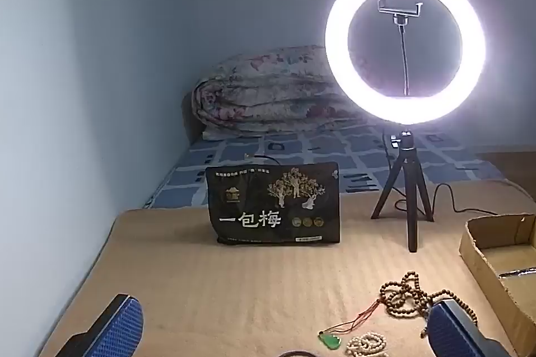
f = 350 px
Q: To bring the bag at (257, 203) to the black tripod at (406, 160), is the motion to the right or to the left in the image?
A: right
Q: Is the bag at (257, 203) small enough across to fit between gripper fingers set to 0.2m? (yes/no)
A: Yes
